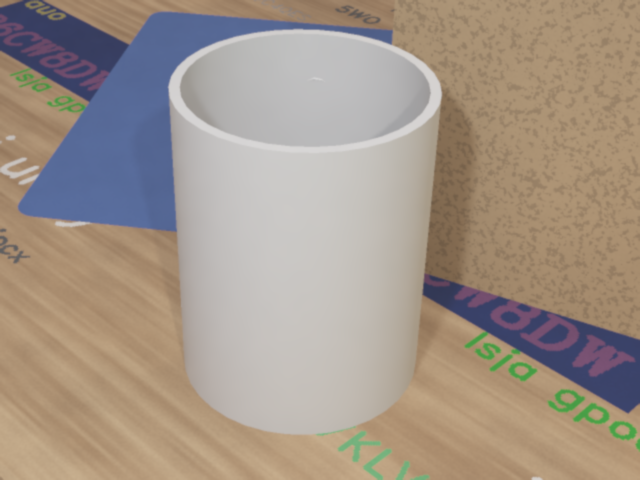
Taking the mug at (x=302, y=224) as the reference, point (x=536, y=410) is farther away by 5.4 centimetres.
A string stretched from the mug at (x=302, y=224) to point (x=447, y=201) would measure 10.5 centimetres.
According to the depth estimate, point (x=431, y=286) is 39.7 centimetres from the camera.
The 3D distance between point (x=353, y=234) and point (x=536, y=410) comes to 9.4 centimetres.
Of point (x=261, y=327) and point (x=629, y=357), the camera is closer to point (x=261, y=327).
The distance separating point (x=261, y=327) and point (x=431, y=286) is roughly 10.2 centimetres.
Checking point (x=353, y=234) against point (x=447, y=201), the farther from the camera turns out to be point (x=447, y=201).
